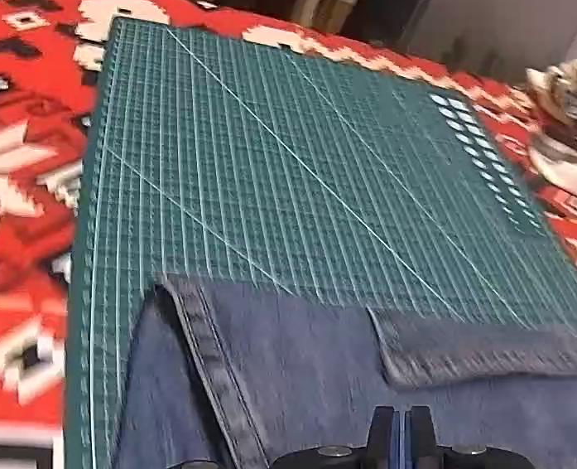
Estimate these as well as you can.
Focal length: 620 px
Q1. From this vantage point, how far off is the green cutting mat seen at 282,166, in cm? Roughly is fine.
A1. 35 cm

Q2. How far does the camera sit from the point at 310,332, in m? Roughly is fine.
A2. 0.22 m

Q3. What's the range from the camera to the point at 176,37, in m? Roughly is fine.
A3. 0.42 m

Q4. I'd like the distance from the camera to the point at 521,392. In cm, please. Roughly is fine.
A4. 23 cm

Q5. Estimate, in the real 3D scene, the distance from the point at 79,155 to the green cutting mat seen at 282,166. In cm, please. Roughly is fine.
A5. 11 cm

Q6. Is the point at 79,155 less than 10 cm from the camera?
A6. nope

